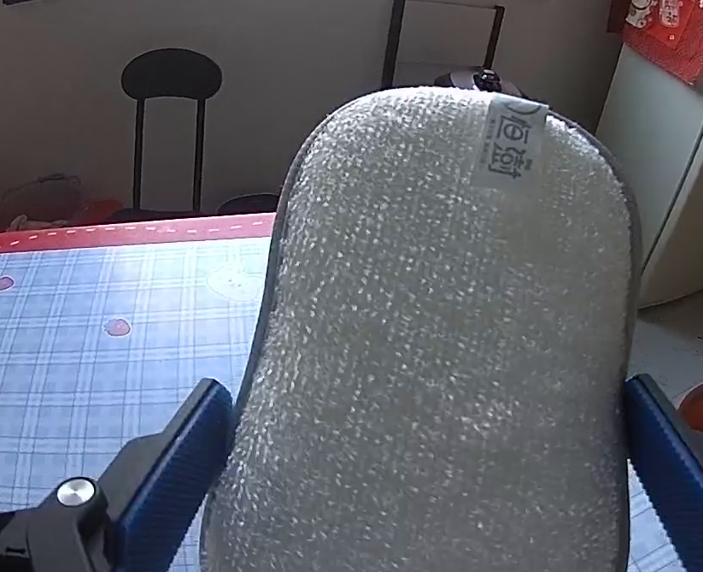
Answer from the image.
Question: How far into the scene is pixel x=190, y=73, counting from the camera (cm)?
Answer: Pixel x=190, y=73 sits about 106.4cm away.

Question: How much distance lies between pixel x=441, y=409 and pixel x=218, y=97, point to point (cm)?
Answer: Around 138.2cm, point to point.

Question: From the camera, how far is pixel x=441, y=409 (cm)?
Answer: Its depth is about 9.3cm.

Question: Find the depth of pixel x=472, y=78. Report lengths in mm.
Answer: Pixel x=472, y=78 sits about 1249mm away.

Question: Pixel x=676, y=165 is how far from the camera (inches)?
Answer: 52.4in or so.

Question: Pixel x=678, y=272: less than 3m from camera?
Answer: yes

